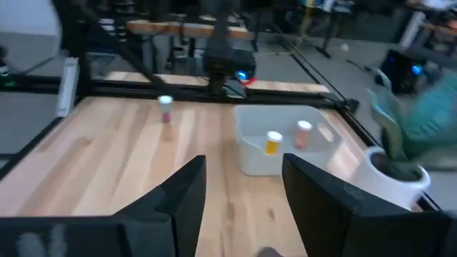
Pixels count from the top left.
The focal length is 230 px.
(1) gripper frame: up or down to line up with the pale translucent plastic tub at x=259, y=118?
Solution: Down.
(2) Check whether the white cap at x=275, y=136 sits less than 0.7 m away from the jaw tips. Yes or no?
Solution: Yes.
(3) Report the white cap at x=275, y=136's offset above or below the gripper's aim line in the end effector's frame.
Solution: 0.119 m down.
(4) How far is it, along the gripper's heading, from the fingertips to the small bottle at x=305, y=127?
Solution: 0.357 m.
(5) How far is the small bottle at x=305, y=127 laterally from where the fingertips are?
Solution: 0.152 m right.
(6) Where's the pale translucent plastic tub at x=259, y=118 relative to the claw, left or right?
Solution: Right.
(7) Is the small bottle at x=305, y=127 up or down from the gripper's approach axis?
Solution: Down.
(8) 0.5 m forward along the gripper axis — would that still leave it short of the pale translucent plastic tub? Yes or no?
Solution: No.
